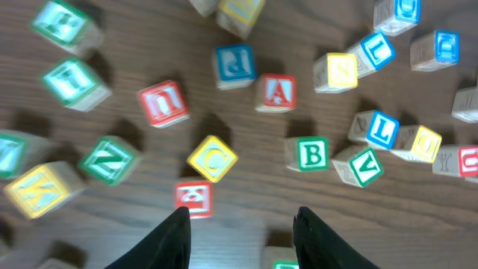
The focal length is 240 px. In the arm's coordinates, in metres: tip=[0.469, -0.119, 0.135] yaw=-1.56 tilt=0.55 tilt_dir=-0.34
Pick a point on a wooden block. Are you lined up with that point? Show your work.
Wooden block: pixel (435, 48)
Where the gripper would land: (212, 182)
Error right in the image ≈ 0.226 m
Error up in the image ≈ 0.134 m
Image right, in the arm's axes = (cos(yaw), sin(yaw)) = (cos(-1.56), sin(-1.56)) = (0.011, -1.000)
Image up, in the arm's axes = (-sin(yaw), cos(yaw)) = (1.000, 0.011)
Move = error right * image right + error up * image up = 0.226 * (0.011, -1.000) + 0.134 * (1.000, 0.011) = (0.136, -0.225) m
Goal = tip + move = (0.469, -0.119) + (0.136, -0.225) = (0.605, -0.344) m
Distance to move = sqrt(0.136^2 + (-0.225)^2) = 0.263 m
Lined up (within 0.02 m)? 0.263 >= 0.02, so no
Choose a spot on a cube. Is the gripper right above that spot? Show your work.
Cube: pixel (77, 87)
Where the gripper would land: (212, 182)
Error right in the image ≈ -0.105 m
Error up in the image ≈ 0.074 m
Image right, in the arm's axes = (cos(yaw), sin(yaw)) = (cos(-1.56), sin(-1.56)) = (0.011, -1.000)
Image up, in the arm's axes = (-sin(yaw), cos(yaw)) = (1.000, 0.011)
Move = error right * image right + error up * image up = -0.105 * (0.011, -1.000) + 0.074 * (1.000, 0.011) = (0.073, 0.106) m
Goal = tip + move = (0.469, -0.119) + (0.073, 0.106) = (0.542, -0.013) m
Distance to move = sqrt(0.073^2 + 0.106^2) = 0.129 m
Lined up (within 0.02 m)? 0.129 >= 0.02, so no
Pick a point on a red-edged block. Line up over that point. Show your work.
Red-edged block: pixel (161, 100)
Where the gripper would land: (212, 182)
Error right in the image ≈ -0.042 m
Error up in the image ≈ 0.066 m
Image right, in the arm's axes = (cos(yaw), sin(yaw)) = (cos(-1.56), sin(-1.56)) = (0.011, -1.000)
Image up, in the arm's axes = (-sin(yaw), cos(yaw)) = (1.000, 0.011)
Move = error right * image right + error up * image up = -0.042 * (0.011, -1.000) + 0.066 * (1.000, 0.011) = (0.066, 0.043) m
Goal = tip + move = (0.469, -0.119) + (0.066, 0.043) = (0.535, -0.076) m
Distance to move = sqrt(0.066^2 + 0.043^2) = 0.079 m
Already lined up (within 0.02 m)? 0.079 >= 0.02, so no
